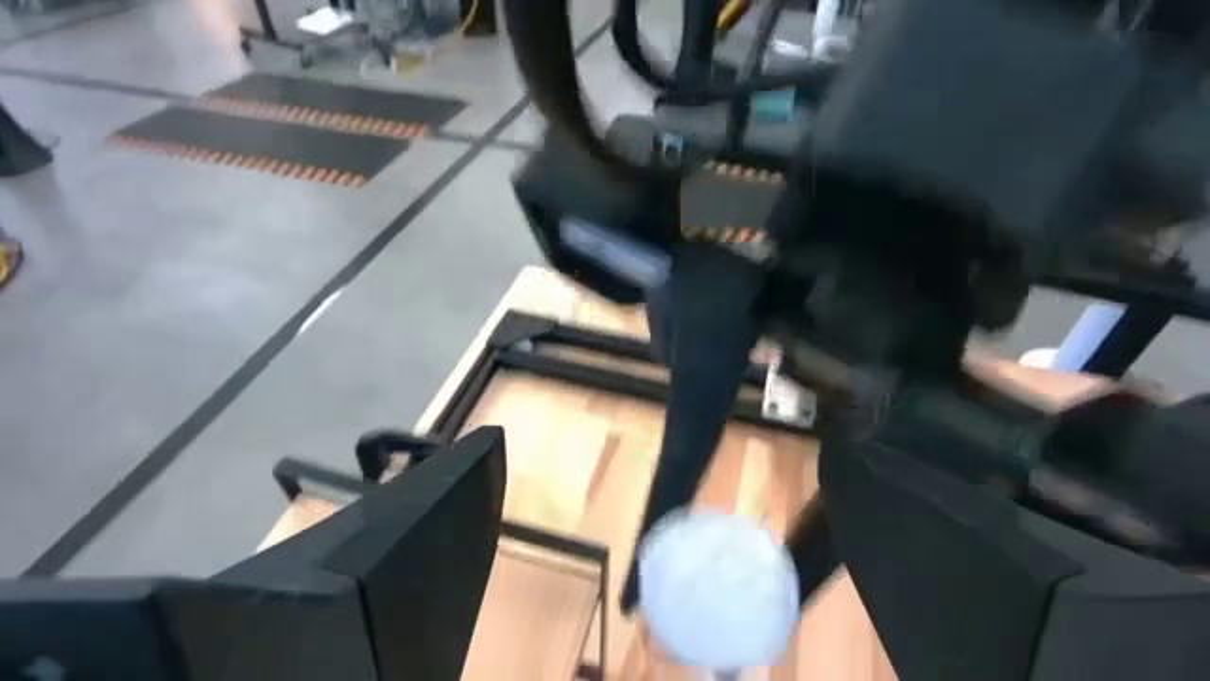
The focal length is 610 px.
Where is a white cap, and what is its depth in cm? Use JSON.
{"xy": [715, 581], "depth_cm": 9.9}
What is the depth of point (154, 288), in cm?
208.7
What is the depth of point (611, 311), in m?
0.73
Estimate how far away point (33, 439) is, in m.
1.61
